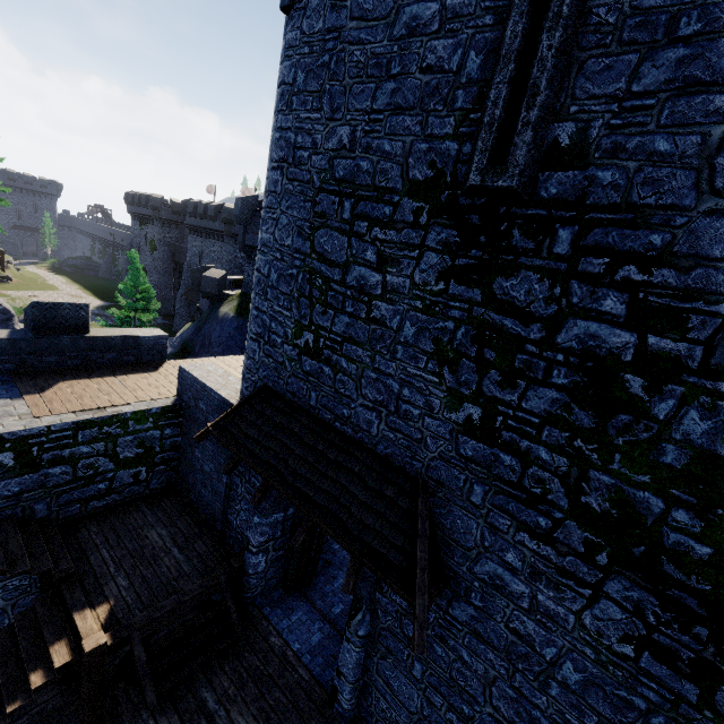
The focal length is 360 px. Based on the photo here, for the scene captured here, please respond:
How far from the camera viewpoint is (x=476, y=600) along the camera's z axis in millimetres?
5336

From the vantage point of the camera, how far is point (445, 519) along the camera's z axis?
5559 millimetres

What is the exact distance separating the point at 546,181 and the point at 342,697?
9.45 meters

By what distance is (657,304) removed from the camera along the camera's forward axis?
12.4 ft

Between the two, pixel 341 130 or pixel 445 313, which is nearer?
pixel 445 313

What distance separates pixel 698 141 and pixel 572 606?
17.4ft

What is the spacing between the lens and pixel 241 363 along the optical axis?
14625 mm

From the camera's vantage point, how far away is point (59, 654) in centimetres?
670

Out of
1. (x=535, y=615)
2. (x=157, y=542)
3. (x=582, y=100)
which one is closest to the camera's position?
(x=582, y=100)

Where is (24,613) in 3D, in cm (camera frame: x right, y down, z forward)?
(-689, 513, 738)

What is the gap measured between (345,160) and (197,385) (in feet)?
23.0

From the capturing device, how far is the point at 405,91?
212 inches

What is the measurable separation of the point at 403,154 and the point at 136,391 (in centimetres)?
967

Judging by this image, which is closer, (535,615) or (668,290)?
(668,290)

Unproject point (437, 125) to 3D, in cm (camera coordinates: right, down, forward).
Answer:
(106, -335, 512)

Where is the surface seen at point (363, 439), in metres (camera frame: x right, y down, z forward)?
(0.03, 1.38, 6.47)

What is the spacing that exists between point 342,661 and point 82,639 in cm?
491

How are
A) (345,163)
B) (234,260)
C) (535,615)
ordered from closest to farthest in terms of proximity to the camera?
1. (535,615)
2. (345,163)
3. (234,260)

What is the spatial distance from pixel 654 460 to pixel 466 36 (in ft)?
18.7

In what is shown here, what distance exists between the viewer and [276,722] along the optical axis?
692cm

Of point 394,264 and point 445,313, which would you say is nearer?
point 445,313

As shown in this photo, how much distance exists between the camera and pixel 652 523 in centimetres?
395

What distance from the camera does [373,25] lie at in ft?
18.5
